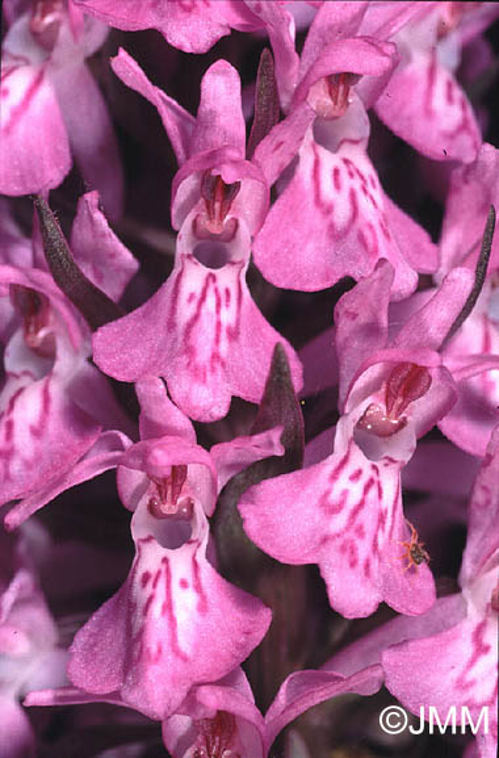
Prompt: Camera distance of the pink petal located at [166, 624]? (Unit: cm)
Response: approximately 8.5 cm

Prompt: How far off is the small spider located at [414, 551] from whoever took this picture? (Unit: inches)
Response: approximately 3.4 in

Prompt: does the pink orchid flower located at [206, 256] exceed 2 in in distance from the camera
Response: yes

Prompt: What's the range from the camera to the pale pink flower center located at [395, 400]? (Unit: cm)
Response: approximately 8.9 cm

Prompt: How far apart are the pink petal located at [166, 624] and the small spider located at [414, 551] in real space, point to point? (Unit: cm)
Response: approximately 1.2 cm

